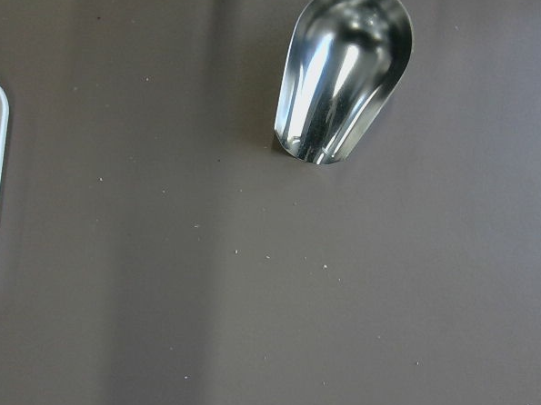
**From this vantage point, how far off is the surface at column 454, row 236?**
15.1 inches.

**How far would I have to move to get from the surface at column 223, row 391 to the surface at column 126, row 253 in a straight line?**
6.0 inches.

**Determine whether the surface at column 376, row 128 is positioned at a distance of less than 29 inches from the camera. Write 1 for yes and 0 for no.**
1

